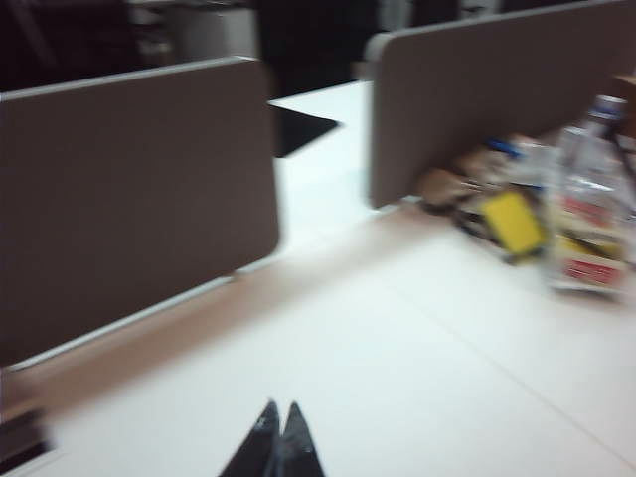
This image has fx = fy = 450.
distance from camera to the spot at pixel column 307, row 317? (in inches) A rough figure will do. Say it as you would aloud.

twenty-seven inches

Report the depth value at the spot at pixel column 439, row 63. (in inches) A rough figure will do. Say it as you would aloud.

thirty-one inches

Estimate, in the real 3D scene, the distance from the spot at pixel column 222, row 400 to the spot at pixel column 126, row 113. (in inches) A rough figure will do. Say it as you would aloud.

fourteen inches

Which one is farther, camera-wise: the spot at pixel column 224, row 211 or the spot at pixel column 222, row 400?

the spot at pixel column 224, row 211

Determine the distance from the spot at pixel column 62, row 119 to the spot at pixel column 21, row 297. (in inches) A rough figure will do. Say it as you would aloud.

nine inches

